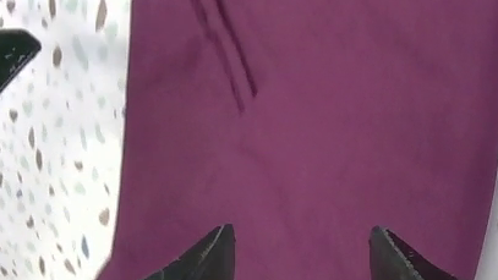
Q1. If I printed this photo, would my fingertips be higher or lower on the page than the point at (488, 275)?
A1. Higher

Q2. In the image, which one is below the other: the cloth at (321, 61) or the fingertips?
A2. The fingertips

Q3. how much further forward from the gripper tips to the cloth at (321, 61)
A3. 12.6 cm

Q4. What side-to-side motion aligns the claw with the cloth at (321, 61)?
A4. Right by 0.9 cm

